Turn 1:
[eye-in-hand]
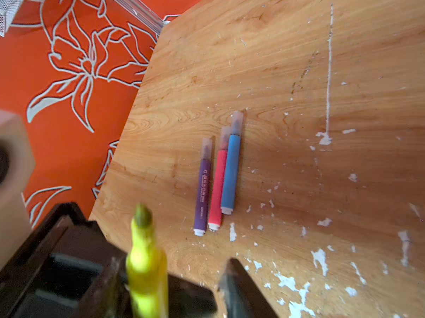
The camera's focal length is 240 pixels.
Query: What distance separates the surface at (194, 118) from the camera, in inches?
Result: ~17 inches
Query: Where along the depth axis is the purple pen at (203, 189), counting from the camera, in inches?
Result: ~13 inches
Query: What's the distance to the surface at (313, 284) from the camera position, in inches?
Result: ~9 inches
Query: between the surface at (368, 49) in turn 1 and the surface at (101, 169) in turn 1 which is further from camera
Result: the surface at (101, 169) in turn 1
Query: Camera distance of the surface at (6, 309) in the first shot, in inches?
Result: ~4 inches
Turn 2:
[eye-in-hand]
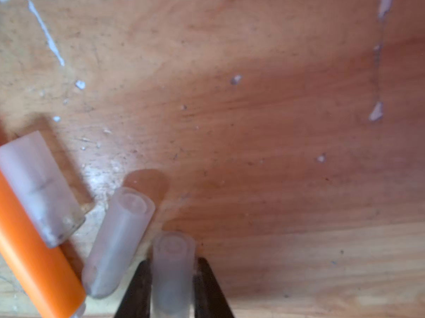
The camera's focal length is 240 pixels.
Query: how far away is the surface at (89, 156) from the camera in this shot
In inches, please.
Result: ~3 inches
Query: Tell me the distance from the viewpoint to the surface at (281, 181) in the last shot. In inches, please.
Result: ~4 inches
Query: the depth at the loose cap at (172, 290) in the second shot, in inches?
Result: ~3 inches
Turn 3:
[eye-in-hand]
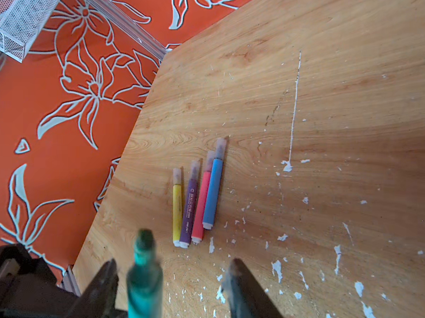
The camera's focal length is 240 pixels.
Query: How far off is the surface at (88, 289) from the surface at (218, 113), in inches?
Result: ~16 inches
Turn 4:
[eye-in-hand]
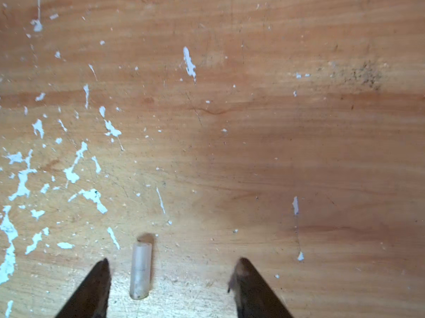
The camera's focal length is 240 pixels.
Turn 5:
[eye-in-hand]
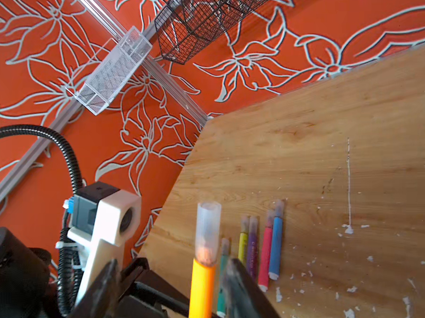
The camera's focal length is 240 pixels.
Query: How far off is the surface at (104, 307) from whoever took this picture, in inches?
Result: ~3 inches
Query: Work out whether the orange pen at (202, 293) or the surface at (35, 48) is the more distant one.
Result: the surface at (35, 48)
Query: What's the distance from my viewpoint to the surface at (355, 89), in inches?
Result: ~22 inches
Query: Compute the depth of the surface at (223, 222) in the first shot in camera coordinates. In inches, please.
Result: ~12 inches
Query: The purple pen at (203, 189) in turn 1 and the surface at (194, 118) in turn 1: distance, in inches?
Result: ~6 inches
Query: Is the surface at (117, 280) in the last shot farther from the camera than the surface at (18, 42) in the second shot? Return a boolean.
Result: true
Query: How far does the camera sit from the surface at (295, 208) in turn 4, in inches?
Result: ~8 inches
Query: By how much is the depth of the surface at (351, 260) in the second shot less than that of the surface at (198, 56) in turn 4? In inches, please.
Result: 4 inches
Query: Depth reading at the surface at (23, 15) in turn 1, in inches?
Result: ~20 inches
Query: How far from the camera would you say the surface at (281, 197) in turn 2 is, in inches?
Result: ~4 inches
